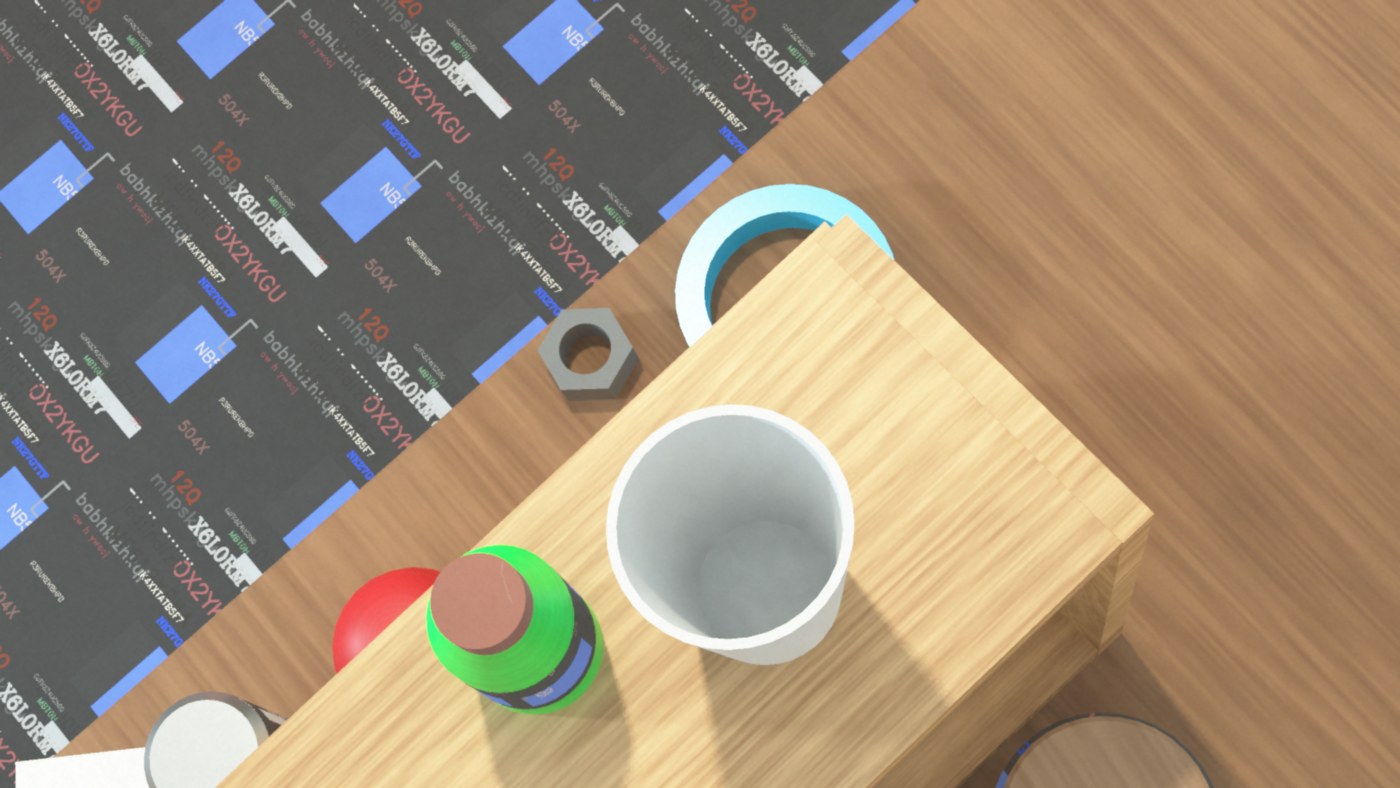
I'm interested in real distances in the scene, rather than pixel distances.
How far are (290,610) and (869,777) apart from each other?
39.7 cm

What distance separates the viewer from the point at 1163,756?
920 millimetres

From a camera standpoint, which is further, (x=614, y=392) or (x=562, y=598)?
(x=614, y=392)

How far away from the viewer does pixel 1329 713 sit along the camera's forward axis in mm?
1051

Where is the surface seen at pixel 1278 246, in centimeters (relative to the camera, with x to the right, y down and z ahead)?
(26.4, -6.7, 110.6)

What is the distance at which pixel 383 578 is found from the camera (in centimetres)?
106.4

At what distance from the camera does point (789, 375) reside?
85.0 cm

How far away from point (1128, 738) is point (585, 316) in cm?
33.5

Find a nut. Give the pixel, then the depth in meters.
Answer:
[578, 329], 1.124 meters

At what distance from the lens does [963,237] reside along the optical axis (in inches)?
44.32

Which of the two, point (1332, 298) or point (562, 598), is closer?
point (562, 598)

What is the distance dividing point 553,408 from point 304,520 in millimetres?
1041

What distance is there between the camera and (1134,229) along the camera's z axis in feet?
3.66

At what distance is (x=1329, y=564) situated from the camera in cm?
106.7

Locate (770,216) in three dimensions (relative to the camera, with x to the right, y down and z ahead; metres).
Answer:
(0.033, -0.082, 1.119)

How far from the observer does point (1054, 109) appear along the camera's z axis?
1136 mm

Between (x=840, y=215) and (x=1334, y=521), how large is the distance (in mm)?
260

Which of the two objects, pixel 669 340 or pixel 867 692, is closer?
pixel 867 692
